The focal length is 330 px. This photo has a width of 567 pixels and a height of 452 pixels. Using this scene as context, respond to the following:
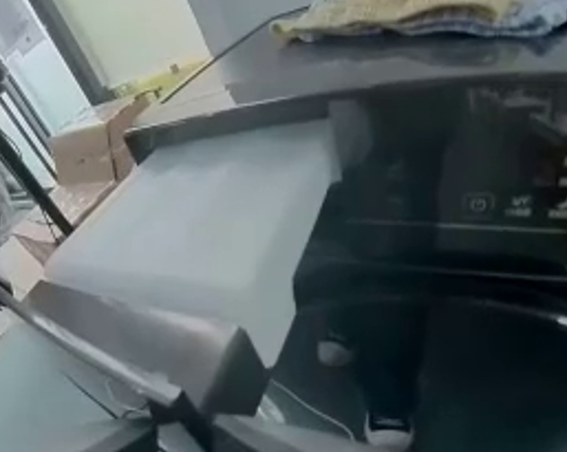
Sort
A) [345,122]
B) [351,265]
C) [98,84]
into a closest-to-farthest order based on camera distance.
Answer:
[345,122] → [351,265] → [98,84]

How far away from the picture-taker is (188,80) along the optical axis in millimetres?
380

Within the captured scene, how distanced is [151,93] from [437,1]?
52.49 inches

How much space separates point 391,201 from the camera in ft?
0.774

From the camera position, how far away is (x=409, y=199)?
229 millimetres

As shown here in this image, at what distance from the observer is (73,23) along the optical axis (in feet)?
4.450

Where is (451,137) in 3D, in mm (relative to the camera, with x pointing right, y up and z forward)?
(99, 51, 194)

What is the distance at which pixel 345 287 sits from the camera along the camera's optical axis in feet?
0.935

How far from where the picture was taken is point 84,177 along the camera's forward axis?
4.257ft

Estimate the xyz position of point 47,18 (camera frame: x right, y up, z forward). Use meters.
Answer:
(-1.129, 1.125, 1.290)

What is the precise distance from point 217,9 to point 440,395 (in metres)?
1.006

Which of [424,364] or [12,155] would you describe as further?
[12,155]

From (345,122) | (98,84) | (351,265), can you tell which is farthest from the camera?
(98,84)

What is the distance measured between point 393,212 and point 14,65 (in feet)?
8.028

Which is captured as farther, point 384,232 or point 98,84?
point 98,84

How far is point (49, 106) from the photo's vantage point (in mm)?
1785

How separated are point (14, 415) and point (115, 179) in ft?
3.706

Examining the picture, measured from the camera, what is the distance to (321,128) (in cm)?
22.3

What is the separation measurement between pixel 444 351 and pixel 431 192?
0.484 feet

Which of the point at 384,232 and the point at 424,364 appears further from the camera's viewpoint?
the point at 424,364

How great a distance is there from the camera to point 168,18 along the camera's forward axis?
4.150ft

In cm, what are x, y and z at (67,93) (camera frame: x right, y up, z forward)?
(-125.0, 84.4, 166.4)

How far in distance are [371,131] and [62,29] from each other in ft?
6.199
